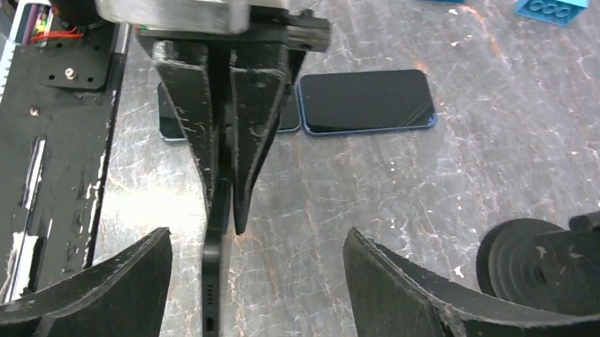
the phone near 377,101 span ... 148 mm
